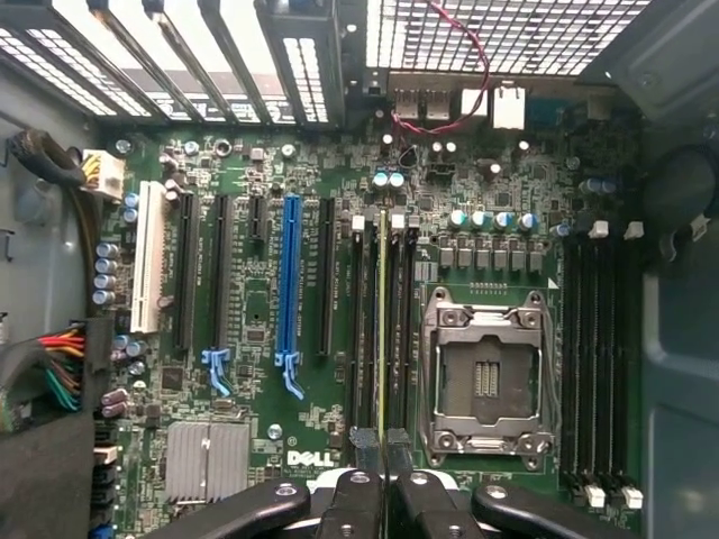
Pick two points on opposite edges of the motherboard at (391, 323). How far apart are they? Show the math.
Physical size ~ 30.8 cm
Opposite edges: (115, 329), (640, 319)
Apparent size = sqrt((640 - 115)**2 + (329 - 319)**2) = 525 px
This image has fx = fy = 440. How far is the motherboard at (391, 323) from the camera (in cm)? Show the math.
Distance = focal length * physical size / apparent size = 440 * 30.8 / 525 = 25.8 cm
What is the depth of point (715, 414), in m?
0.205
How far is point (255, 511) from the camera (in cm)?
7.9
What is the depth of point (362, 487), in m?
0.095
